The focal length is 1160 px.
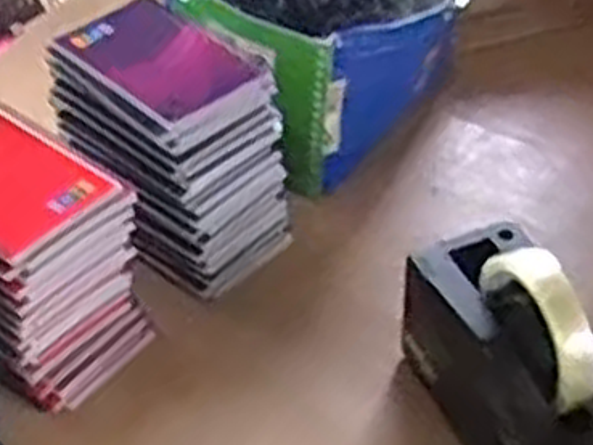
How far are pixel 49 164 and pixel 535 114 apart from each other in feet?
1.518

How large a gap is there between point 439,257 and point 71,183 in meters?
0.228

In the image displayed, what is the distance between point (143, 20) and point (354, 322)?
255 millimetres

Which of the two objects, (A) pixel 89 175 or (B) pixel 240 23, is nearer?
(A) pixel 89 175

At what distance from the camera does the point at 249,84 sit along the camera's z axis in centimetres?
76.0

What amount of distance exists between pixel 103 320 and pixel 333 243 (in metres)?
0.196

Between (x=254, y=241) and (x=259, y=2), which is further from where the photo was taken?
(x=259, y=2)

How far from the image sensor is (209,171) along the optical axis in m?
0.769

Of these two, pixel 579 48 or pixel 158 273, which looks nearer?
pixel 158 273

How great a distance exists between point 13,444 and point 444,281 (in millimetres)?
286

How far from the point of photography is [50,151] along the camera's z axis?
2.279 feet

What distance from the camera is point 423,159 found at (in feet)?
3.020

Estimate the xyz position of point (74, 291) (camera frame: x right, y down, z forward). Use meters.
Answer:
(-0.133, 0.042, 0.693)

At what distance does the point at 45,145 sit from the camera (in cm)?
70.5

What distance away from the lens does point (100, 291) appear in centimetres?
71.4

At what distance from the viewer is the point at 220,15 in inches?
33.86

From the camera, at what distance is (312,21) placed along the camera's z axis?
920 millimetres

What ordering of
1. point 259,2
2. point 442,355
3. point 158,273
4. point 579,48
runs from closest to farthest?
point 442,355, point 158,273, point 259,2, point 579,48

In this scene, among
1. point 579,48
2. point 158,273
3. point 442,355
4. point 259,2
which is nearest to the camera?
point 442,355

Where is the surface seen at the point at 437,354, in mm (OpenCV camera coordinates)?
(88, 82, 717)

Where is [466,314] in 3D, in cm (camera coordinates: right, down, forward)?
(10.1, 5.4, 68.6)

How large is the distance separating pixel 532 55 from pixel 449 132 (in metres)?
0.151

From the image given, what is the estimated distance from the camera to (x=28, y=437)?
2.373 ft
